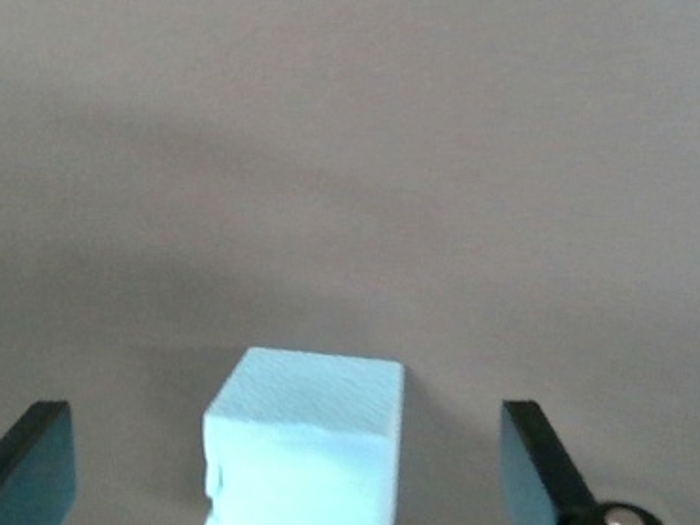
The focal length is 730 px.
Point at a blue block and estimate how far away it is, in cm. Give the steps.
Position in the image: (300, 508)
Opposite edges: (207, 472), (396, 493)
Span in pixels = sqrt((396 - 207)**2 + (493 - 472)**2) = 190 px
True span ~ 6.0 cm
Distance = focal length * true span / span in pixels = 730 * 6.0 / 190 = 23.1 cm
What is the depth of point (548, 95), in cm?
25.0
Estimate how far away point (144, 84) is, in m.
0.269
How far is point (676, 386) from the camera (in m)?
0.258
